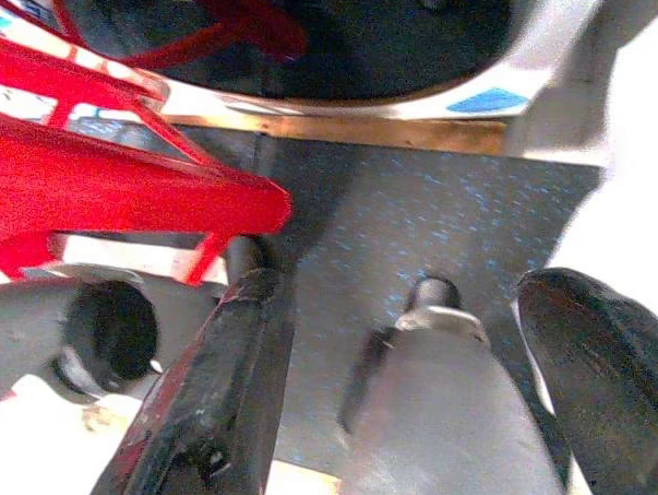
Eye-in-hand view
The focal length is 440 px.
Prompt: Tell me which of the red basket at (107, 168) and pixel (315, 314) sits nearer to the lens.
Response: red basket at (107, 168)

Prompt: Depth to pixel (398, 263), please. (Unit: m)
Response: 0.609

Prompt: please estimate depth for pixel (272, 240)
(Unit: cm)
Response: 65.0

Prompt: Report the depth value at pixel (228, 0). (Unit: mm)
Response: 432

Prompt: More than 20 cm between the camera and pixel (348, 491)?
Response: nope

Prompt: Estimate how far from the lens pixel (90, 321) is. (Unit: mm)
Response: 281

